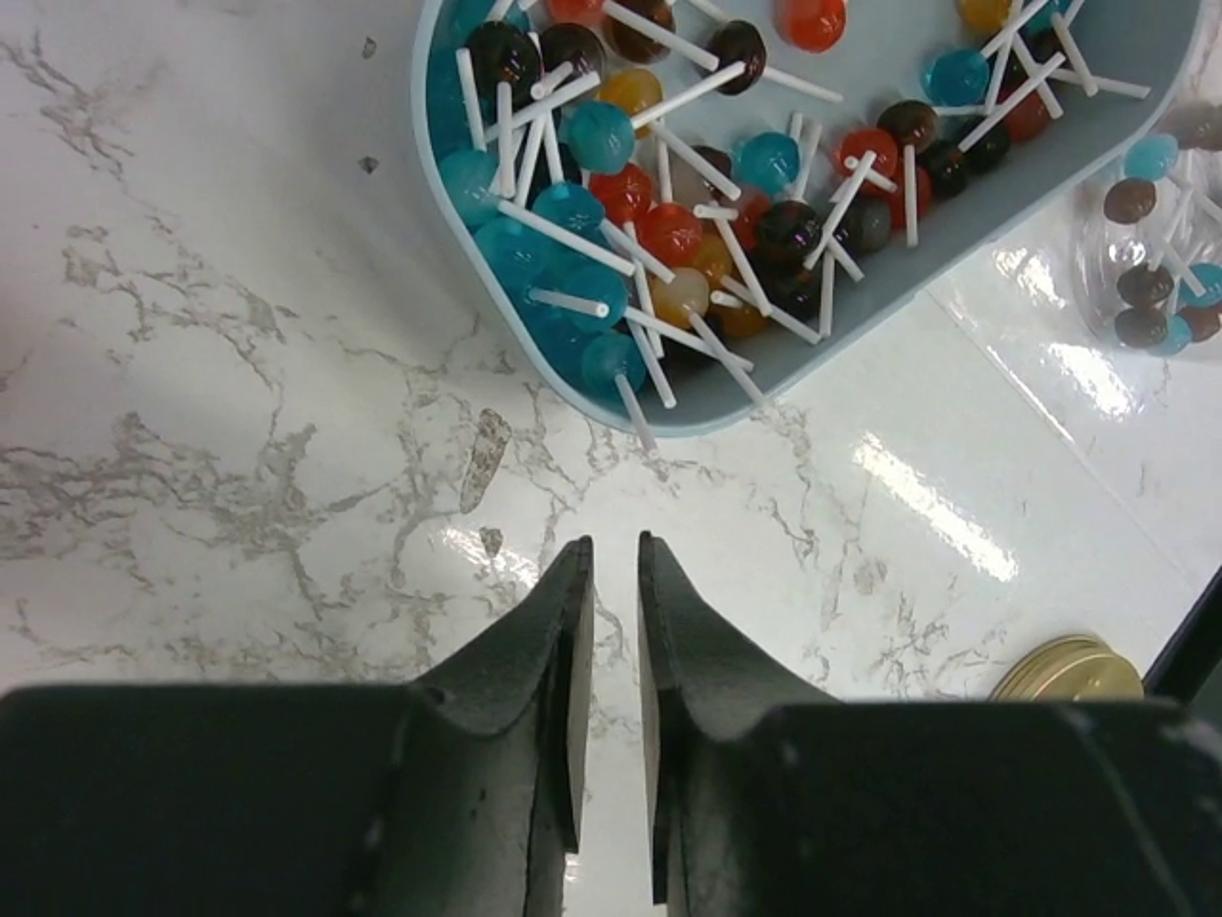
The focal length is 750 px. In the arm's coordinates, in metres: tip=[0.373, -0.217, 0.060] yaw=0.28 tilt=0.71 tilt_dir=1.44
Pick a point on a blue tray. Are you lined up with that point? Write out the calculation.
Blue tray: at (1135, 39)
Where the gripper would land if lowered straight down: (552, 491)
Gap right in the image ~ 0.147 m
Gap up in the image ~ 0.112 m
Image right, in the arm's axes = (cos(yaw), sin(yaw)) = (cos(0.28), sin(0.28)) = (0.961, 0.276)
Image up, in the arm's axes = (-sin(yaw), cos(yaw)) = (-0.276, 0.961)
Move = gap right * image right + gap up * image up = 0.147 * (0.961, 0.276) + 0.112 * (-0.276, 0.961) = (0.110, 0.148) m
Target = tip + move = (0.373, -0.217) + (0.110, 0.148) = (0.483, -0.069) m
Length of the move = sqrt(0.110**2 + 0.148**2) = 0.184 m
Lined up (within 0.02 m)? 0.184 >= 0.02, so no
